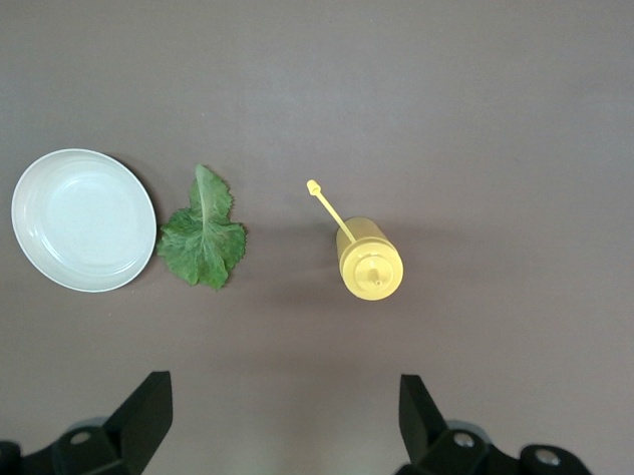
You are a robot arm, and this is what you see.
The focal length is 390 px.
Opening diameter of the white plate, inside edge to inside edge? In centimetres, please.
18.6

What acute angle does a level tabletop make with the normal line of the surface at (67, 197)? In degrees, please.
87

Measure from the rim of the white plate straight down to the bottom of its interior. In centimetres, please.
1.8

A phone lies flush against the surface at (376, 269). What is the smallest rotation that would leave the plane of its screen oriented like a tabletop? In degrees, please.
7

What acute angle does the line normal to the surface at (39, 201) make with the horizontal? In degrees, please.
67

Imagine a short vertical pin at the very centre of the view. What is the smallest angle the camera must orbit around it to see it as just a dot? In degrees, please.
11

